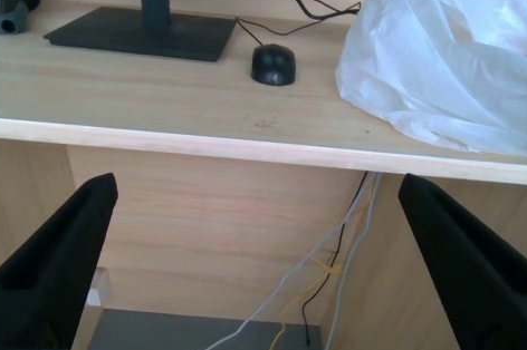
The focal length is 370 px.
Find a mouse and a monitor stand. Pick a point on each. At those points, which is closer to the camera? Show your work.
Mouse: pixel (272, 57), depth ≈ 39.5 cm
Monitor stand: pixel (149, 31), depth ≈ 48.6 cm
Comparison: 39.5 < 48.6
Closer to the camera: mouse
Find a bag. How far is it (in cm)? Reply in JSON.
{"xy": [459, 68], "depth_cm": 28.3}
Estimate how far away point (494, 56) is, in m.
0.268
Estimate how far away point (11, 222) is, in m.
0.654
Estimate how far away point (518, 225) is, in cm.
42.5
